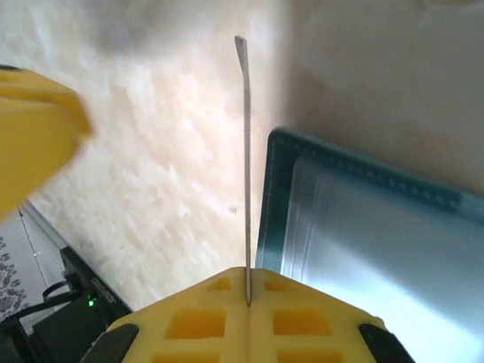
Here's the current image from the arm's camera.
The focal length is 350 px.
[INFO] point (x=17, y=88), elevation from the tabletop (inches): 2.5
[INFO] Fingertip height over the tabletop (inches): 1.6
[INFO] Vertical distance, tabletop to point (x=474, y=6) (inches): 0.0
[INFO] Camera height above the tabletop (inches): 3.6
